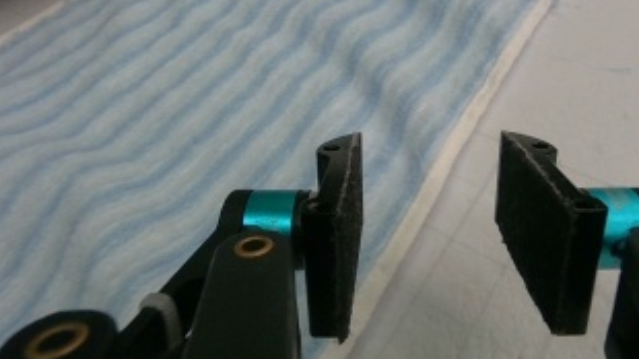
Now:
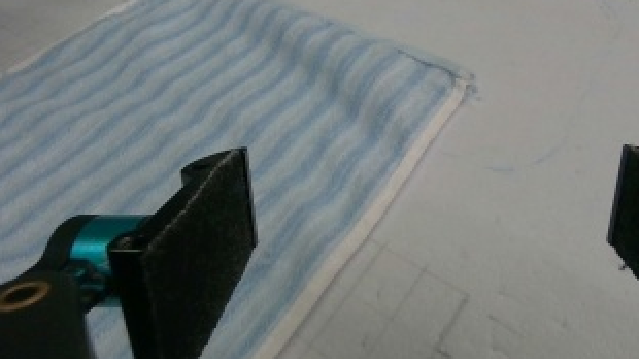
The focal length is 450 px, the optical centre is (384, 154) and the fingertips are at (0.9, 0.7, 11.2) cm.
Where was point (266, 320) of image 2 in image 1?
[394, 212]
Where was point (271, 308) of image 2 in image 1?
[396, 200]
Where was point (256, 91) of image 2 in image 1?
[330, 0]
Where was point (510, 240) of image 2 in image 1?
out of view
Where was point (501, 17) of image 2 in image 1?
out of view
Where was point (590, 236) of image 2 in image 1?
out of view
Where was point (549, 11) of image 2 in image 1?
out of view
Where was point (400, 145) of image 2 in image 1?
[495, 45]
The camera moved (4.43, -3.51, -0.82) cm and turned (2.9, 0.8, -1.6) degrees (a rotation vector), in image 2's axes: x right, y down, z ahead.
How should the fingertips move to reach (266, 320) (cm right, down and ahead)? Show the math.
Same point in image 1: (394, 212)
Lens distortion: small
Without the rotation = (394, 212) rotated by (-2.9, -0.8, 1.6) degrees = (386, 235)
Parallax in x = 386 - 266 = 120 px
Pixels from centre = 386 - 384 = 2 px
Depth = (focal length × move right - pixels from centre × move ahead) / parallax = (450 × 4.43 - 2 × (-0.82)) / 120 = (1993.5 - (-1.64)) / 120 = 1995.14 / 120 = 16.6 cm
Right of the camera = (x - centre x) × depth / focal length = (266 - 384) × 16.6 / 450 = -4.4 cm
Down from the camera = (y - centre y) × depth / focal length = (320 - 154) × 16.6 / 450 = 6.1 cm
Offset = (right, down, depth) - fingertips = (-4.4, 6.1, 16.6) - (0.9, 0.7, 11.2) = (-5.3, 5.4, 5.4) cm
Is that point where the fingertips would close? no
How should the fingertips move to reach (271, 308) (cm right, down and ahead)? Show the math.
Same point in image 1: (396, 200)
Lens distortion: small
Without the rotation = (396, 200) rotated by (-2.9, -0.8, 1.6) degrees = (388, 223)
Parallax in x = 388 - 271 = 117 px
Pixels from centre = 388 - 384 = 4 px
Depth = (focal length × move right - pixels from centre × move ahead) / parallax = (450 × 4.43 - 4 × (-0.82)) / 117 = (1993.5 - (-3.28)) / 117 = 1996.78 / 117 = 17.1 cm
Right of the camera = (x - centre x) × depth / focal length = (271 - 384) × 17.1 / 450 = -4.3 cm
Down from the camera = (y - centre y) × depth / focal length = (308 - 154) × 17.1 / 450 = 5.9 cm
Offset = (right, down, depth) - fingertips = (-4.3, 5.9, 17.1) - (0.9, 0.7, 11.2) = (-5.2, 5.2, 5.9) cm
Is that point where the fingertips would close? no
